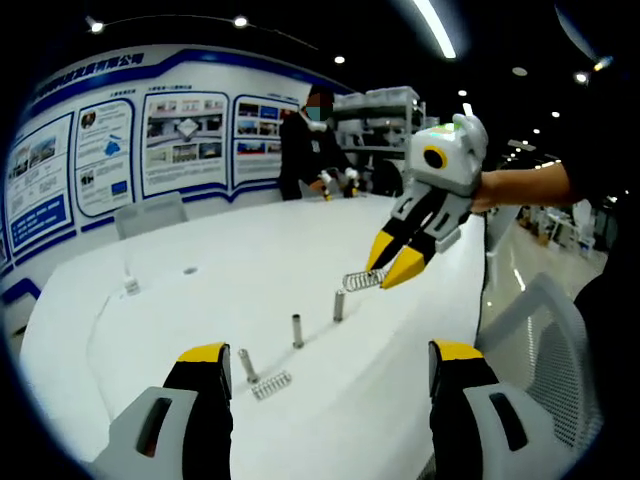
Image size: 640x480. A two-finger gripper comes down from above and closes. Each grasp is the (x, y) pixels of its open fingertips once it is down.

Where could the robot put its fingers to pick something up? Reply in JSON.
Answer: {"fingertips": [[331, 301], [348, 313]]}

